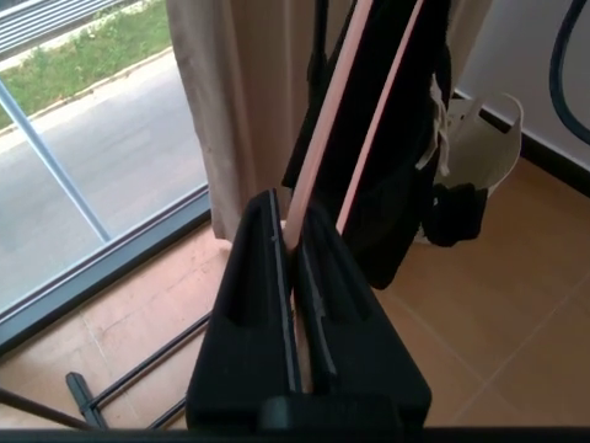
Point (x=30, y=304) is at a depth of 1.2 metres.
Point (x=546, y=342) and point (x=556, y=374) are 0.1 metres apart.
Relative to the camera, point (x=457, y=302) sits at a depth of 1.3 metres.
